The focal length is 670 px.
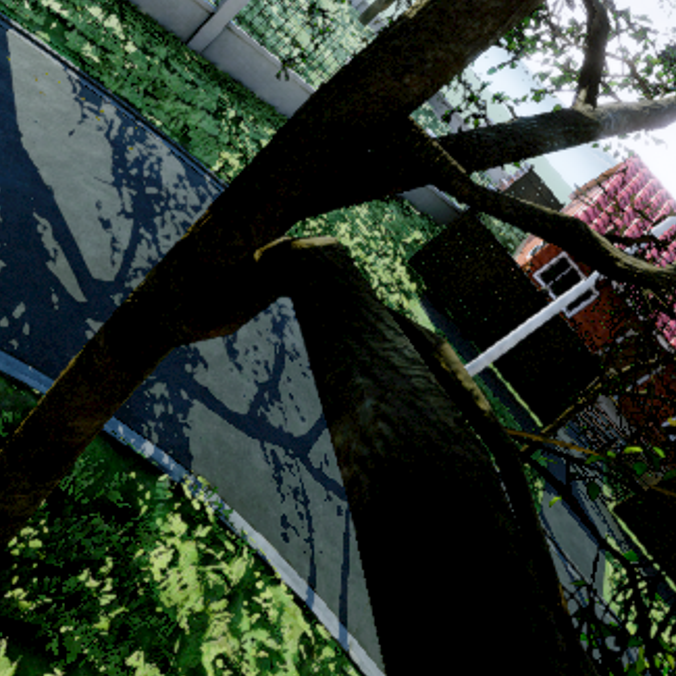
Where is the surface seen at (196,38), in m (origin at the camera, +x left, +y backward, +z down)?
(3.58, -16.72, -7.75)

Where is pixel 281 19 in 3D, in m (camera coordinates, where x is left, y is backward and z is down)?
(2.11, -24.39, -12.22)

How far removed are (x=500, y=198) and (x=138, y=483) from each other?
6.35 metres

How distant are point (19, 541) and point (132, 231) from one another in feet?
17.3

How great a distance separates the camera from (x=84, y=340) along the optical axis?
8.88 meters

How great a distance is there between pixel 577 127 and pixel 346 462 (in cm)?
376

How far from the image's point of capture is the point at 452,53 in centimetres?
285

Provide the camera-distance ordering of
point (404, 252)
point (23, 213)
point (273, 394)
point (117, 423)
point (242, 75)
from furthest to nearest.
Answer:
point (404, 252), point (242, 75), point (273, 394), point (23, 213), point (117, 423)

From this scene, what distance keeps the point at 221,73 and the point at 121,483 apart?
12.7m

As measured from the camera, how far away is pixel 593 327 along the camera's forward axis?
23.0 m

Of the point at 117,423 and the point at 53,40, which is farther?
the point at 53,40

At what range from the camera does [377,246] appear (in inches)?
726

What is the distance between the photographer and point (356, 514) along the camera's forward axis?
0.88m

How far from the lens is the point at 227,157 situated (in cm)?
1479

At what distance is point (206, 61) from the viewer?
17.1m

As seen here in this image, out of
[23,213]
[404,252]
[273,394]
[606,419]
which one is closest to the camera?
[23,213]

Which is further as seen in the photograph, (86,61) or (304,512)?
(86,61)

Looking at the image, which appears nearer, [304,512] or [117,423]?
[117,423]

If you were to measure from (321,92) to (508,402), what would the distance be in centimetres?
1613

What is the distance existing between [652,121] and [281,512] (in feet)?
23.4

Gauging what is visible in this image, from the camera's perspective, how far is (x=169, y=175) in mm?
12620

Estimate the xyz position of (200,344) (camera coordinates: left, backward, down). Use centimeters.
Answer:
(198, -1045, 1)

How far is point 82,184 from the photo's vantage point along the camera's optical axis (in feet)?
34.8
